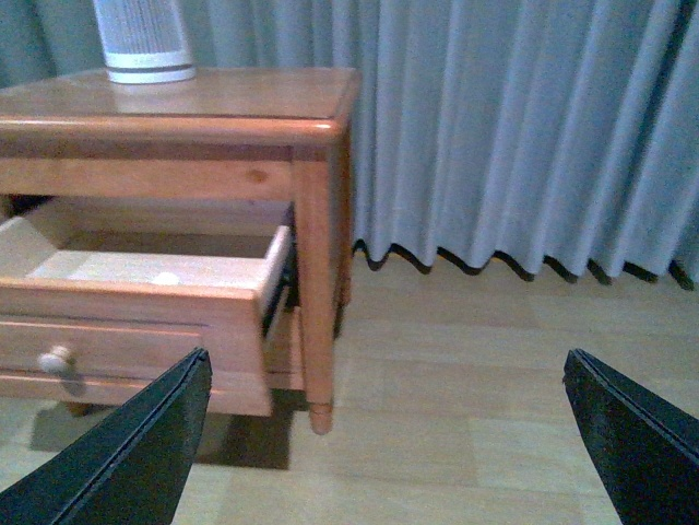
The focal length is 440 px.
From the lens, the wood floor near column 470, row 416 is about 30 inches away.
From the lens, the point at column 437, row 172 is about 38 inches away.
From the lens, the point at column 531, row 63 is about 34 inches away.
From the lens, the point at column 369, row 123 is about 38 inches away.
